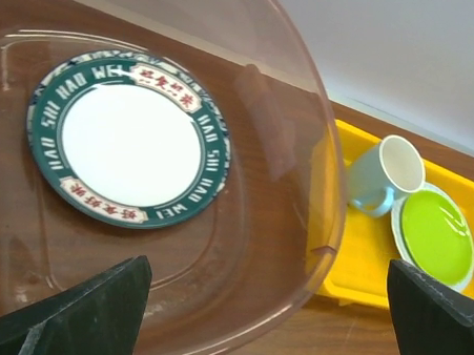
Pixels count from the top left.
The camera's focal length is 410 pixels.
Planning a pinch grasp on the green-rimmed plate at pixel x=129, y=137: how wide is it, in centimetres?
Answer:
21.0
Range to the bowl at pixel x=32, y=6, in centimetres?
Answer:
45.9
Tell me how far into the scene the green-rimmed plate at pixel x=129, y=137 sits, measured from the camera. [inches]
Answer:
18.0
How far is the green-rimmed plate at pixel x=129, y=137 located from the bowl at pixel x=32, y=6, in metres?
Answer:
0.186
